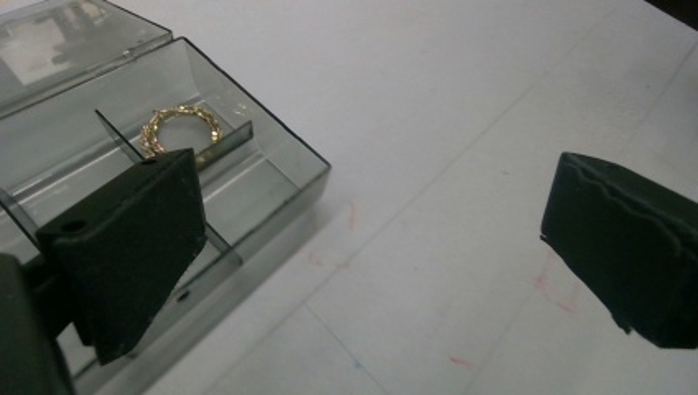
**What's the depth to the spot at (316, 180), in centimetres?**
Around 17.8 cm.

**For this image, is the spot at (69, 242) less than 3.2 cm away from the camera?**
No.

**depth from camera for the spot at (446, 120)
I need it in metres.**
That's 0.277 m.

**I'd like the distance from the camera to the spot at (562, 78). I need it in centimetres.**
Depth: 33.3 cm.

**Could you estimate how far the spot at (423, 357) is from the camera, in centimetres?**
That's 18.9 cm.

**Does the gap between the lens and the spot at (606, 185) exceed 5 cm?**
Yes.

